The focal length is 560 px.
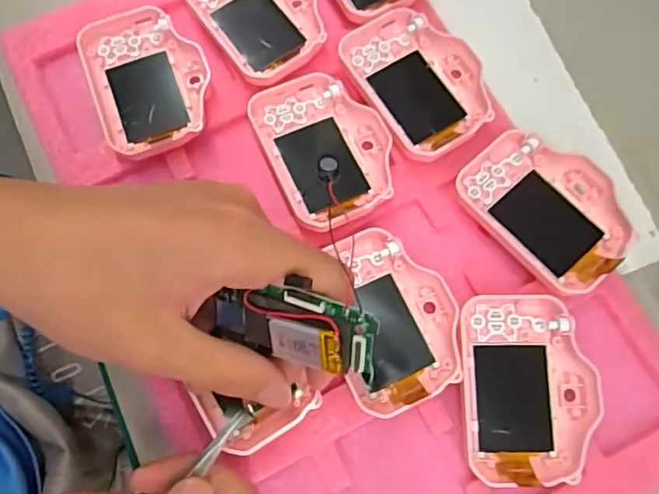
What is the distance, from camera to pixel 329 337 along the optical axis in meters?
0.22

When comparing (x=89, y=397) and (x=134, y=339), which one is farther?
(x=89, y=397)

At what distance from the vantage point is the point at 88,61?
0.31 metres

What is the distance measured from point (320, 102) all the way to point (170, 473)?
0.642 ft

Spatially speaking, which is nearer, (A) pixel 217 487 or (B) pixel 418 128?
(A) pixel 217 487

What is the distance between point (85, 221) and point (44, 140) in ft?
0.45

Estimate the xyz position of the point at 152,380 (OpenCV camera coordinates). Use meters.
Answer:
(-0.084, 0.063, 0.269)

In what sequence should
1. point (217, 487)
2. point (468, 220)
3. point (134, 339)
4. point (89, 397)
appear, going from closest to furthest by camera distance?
1. point (134, 339)
2. point (217, 487)
3. point (468, 220)
4. point (89, 397)

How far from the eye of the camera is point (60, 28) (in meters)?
0.32

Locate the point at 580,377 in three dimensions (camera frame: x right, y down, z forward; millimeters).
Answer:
(117, 61, 263)

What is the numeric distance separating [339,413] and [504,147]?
0.521ft

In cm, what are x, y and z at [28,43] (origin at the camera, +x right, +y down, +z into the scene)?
(-17.0, -11.4, 31.8)

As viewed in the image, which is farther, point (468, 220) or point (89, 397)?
point (89, 397)

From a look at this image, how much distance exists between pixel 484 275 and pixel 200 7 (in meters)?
0.21

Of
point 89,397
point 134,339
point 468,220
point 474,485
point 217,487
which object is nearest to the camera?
point 134,339

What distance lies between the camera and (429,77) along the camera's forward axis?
0.31 metres

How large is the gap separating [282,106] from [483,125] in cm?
10.8

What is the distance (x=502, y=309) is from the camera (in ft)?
0.89

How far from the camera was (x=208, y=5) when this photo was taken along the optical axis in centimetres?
32.2

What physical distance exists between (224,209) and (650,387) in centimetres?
22.0

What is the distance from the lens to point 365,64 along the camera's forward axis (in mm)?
310

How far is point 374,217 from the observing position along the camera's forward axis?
11.52 inches

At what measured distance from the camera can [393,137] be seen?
289 millimetres
